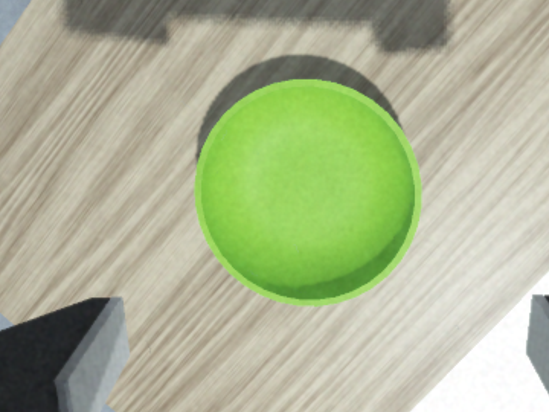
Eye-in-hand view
Taking depth into account, the point at column 343, row 89 and the bowl at column 308, row 193 are 55 mm apart.
Taking depth into account, the point at column 357, row 357 and the point at column 359, row 147 are 104 mm apart.
Taking depth into account, the point at column 49, row 9 and the point at column 288, row 267 are 168 mm apart.
The scene depth at the bowl at column 308, row 193 is 278 mm.
The point at column 288, row 267 is at a depth of 280 mm.
Of the point at column 49, row 9 and the point at column 343, row 89, the lower depth value goes to the point at column 343, row 89.
Judging by eye, the point at column 359, row 147 is 269 mm from the camera.
